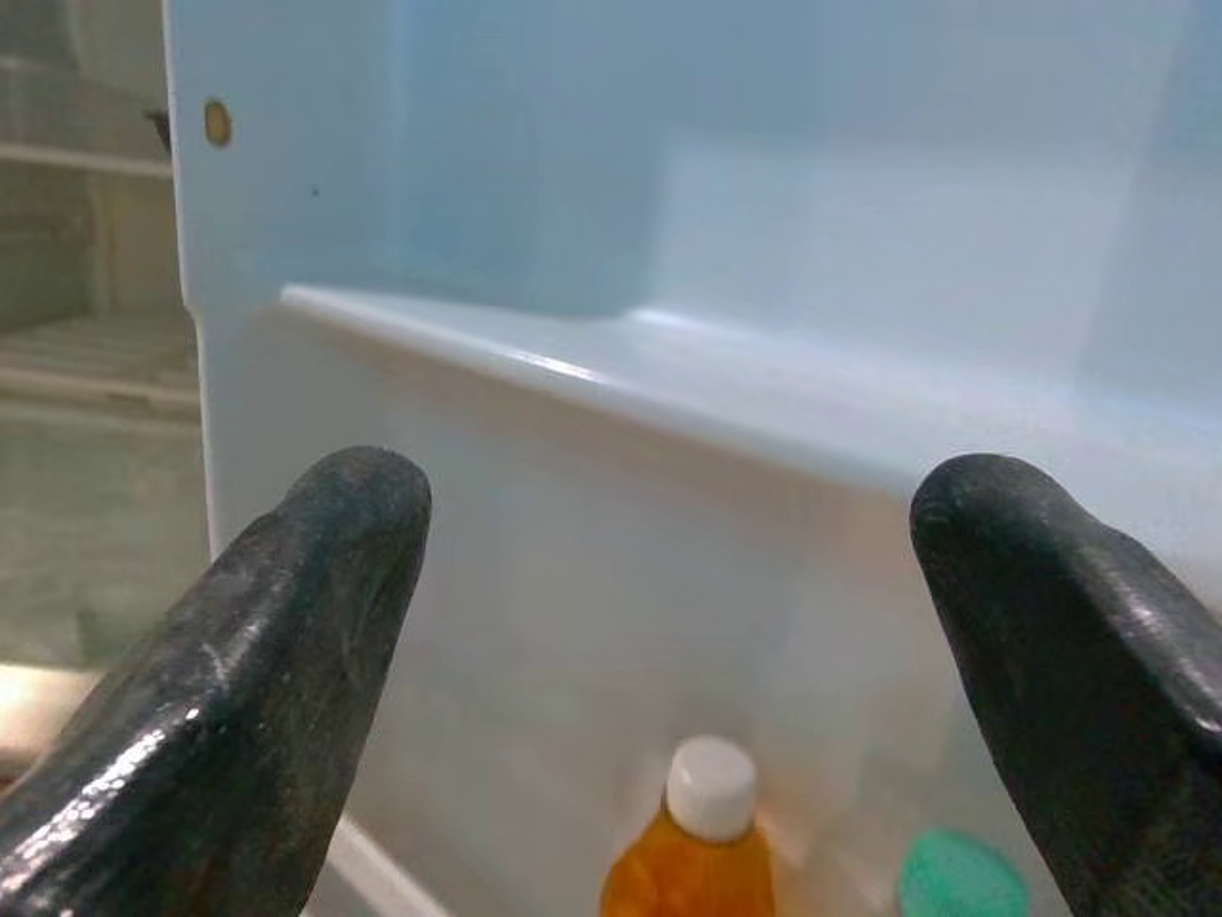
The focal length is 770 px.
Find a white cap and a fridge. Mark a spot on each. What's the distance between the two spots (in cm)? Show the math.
White cap: pixel (711, 784), depth ≈ 24.5 cm
Fridge: pixel (676, 276), depth ≈ 23.6 cm
Offset in the image plane ≈ 16.0 cm
Depth offset = 24.5 − 23.6 = 0.9 cm
Total distance = √(offset in the image plane² + depth offset²) = √(16.0² + 0.9²) = 16.0 cm
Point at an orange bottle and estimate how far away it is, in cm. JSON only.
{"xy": [697, 864], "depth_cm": 24.6}
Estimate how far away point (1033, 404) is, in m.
0.176
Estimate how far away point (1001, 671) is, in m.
0.083
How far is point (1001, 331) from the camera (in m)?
0.181
